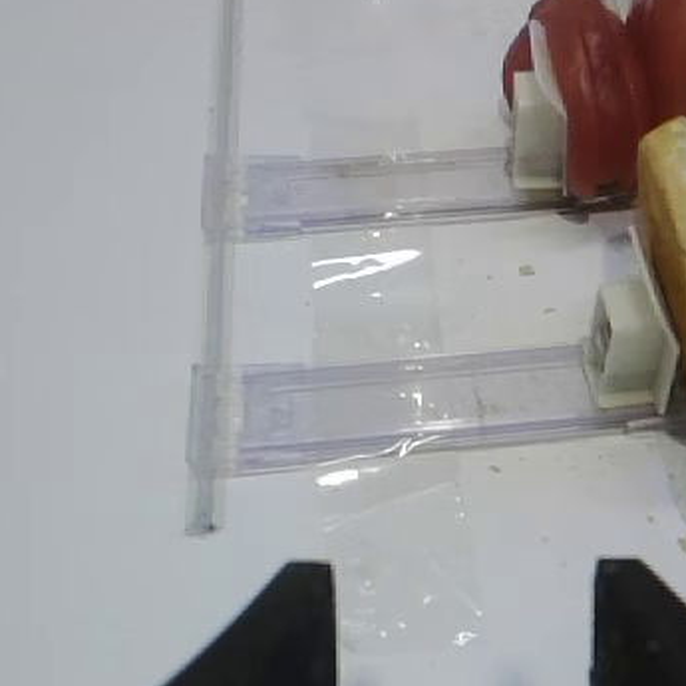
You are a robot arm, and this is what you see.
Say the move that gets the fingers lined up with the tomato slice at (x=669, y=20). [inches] 3 right, 3 up
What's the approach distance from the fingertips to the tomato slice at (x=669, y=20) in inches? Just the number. 10
